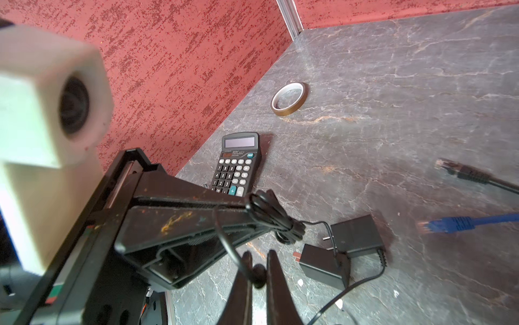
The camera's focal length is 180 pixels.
In the robot's view, is the plug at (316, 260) wider than 80 mm? (yes/no)
Answer:
No.
Starting at the plug in the picture, would you move down or up to reach the tape roll?
Answer:
Up.
With respect to the picture, does the plug head down or up to reach the calculator?
Answer:
Up.
If the robot picked up the plug and carried it to the tape roll, would that object end up farther from the camera or closer to it than where it started?
Answer:
Farther.
The plug stays put; to reach it, must the calculator move farther from the camera or closer to it?
Answer:
Closer.
